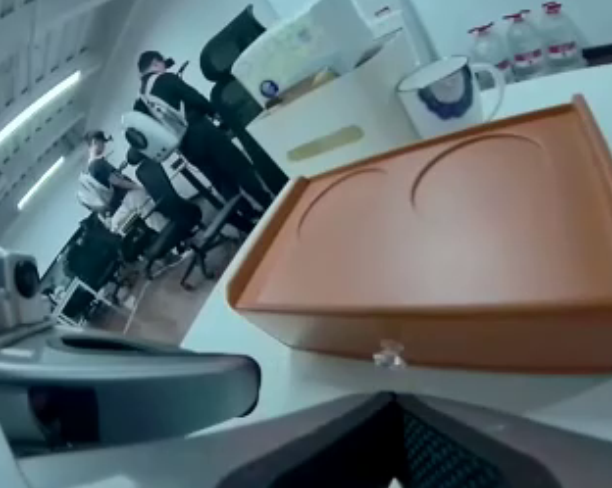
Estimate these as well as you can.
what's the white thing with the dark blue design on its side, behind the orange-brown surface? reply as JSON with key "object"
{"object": "mug"}
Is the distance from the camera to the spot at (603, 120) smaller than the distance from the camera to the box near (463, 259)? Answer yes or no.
no
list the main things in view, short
orange-brown box, mug, clear bottles, white container, office chairs, two people in caps
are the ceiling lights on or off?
on
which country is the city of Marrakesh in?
Morocco
